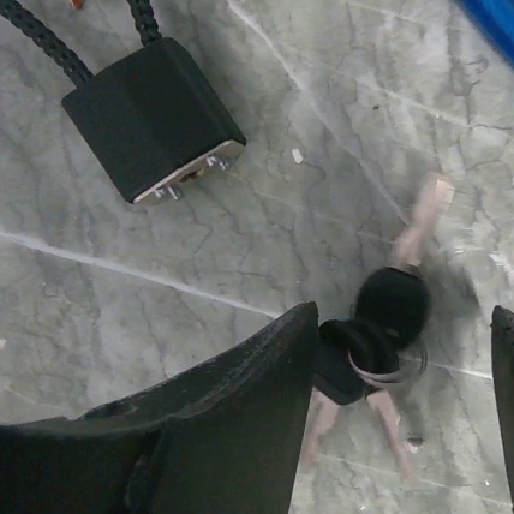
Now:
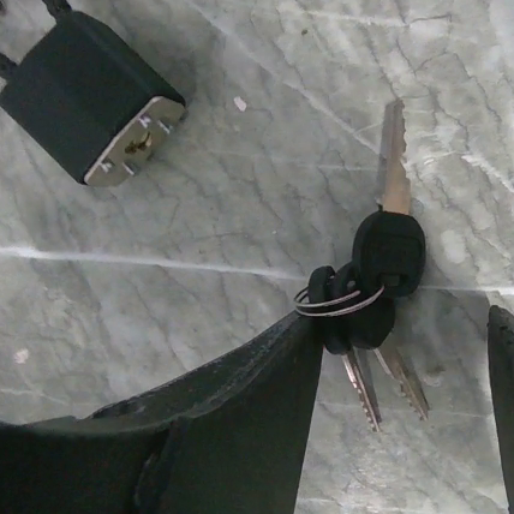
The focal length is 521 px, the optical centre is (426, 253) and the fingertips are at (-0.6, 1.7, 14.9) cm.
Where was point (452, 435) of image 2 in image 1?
[416, 499]
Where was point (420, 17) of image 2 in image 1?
[484, 124]
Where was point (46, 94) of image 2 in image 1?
[118, 111]
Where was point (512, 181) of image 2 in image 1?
out of view
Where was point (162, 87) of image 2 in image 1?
[233, 129]
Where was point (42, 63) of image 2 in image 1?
[120, 79]
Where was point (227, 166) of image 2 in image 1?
[268, 210]
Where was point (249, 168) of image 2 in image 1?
[289, 217]
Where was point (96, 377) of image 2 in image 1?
[75, 382]
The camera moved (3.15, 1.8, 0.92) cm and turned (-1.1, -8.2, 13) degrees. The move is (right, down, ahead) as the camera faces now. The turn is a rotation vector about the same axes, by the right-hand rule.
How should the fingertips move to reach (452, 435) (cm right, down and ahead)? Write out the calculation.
Match in image 1: (416, 499)
Lens distortion: small
Without the rotation = (416, 499) rotated by (1.1, 8.2, -13) degrees = (545, 478)
Shift in x = 545 - 452 = 93 px
Pixels from centre = 545 - 426 = 119 px
Depth = (focal length · move right - pixels from centre · move ahead) / shift = (521 · 3.15 - 119 · 0.92) / 93 = (1641.15 - 109.48) / 93 = 1531.67 / 93 = 16.5 cm
Right of the camera = (x - centre x) · depth / focal length = (452 - 426) · 16.5 / 521 = 0.8 cm
Down from the camera = (y - centre y) · depth / focal length = (435 - 253) · 16.5 / 521 = 5.8 cm
Offset = (right, down, depth) - fingertips = (0.8, 5.8, 16.5) - (-0.6, 1.7, 14.9) = (1.4, 4.1, 1.6) cm
Between the fingers? no
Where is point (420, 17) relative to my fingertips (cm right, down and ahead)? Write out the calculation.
Match in image 1: (484, 124)
Lens distortion: small
Without the rotation = (484, 124) rotated by (1.1, 8.2, -13) degrees = (528, 92)
Shift in x = 528 - 420 = 108 px
Pixels from centre = 528 - 426 = 102 px
Depth = (focal length · move right - pixels from centre · move ahead) / shift = (521 · 3.15 - 102 · 0.92) / 108 = (1641.15 - 93.84) / 108 = 1547.31 / 108 = 14.3 cm
Right of the camera = (x - centre x) · depth / focal length = (420 - 426) · 14.3 / 521 = -0.2 cm
Down from the camera = (y - centre y) · depth / focal length = (17 - 253) · 14.3 / 521 = -6.5 cm
Offset = (right, down, depth) - fingertips = (-0.2, -6.5, 14.3) - (-0.6, 1.7, 14.9) = (0.4, -8.2, -0.6) cm
Between the fingers? no
